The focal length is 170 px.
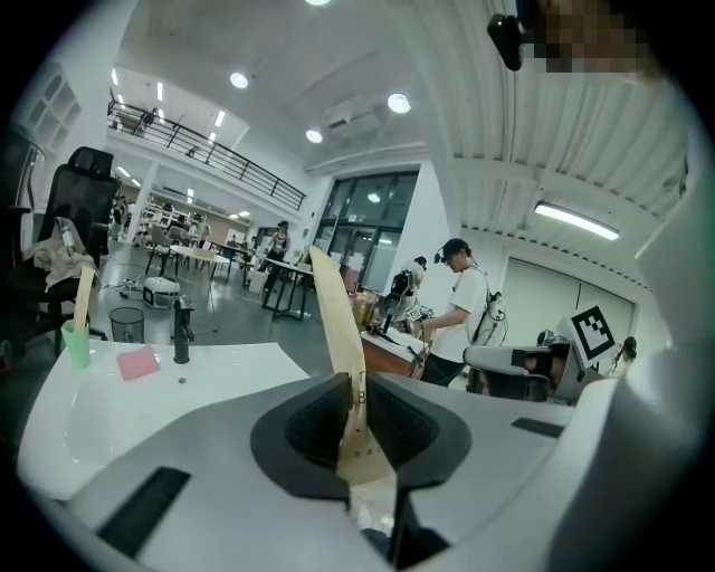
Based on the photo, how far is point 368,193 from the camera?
5.811 m

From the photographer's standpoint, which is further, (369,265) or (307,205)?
(307,205)

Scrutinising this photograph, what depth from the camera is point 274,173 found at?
230.16 inches

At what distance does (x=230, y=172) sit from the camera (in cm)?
463.6

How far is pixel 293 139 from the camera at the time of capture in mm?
5213

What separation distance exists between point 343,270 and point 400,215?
2579 millimetres

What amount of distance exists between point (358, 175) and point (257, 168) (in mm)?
3986

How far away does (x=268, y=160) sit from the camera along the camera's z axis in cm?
545.3

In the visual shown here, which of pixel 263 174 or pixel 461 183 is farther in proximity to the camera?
pixel 263 174

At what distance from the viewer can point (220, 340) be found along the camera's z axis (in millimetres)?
1328

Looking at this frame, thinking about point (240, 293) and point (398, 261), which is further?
point (398, 261)

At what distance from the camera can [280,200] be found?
6.249m

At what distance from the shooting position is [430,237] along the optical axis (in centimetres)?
388.5

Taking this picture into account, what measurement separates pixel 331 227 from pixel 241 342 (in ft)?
18.503

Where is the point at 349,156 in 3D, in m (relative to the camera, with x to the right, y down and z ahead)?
(-0.316, -4.959, 5.525)

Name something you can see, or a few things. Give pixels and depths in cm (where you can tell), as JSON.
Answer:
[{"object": "counter", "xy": [223, 369], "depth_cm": 43.5}, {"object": "stick", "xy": [335, 325]}]

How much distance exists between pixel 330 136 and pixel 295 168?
2.278m

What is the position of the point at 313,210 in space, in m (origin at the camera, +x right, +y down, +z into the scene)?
(-1.855, -3.213, 6.658)
